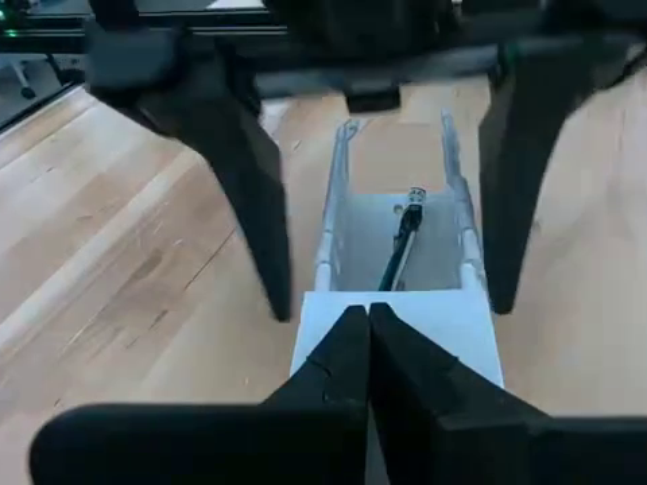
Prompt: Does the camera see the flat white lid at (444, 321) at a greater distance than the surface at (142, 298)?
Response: no

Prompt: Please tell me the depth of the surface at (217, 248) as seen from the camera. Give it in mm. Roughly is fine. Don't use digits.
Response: one hundred ninety-eight millimetres

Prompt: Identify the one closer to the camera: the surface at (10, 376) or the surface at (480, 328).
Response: the surface at (480, 328)

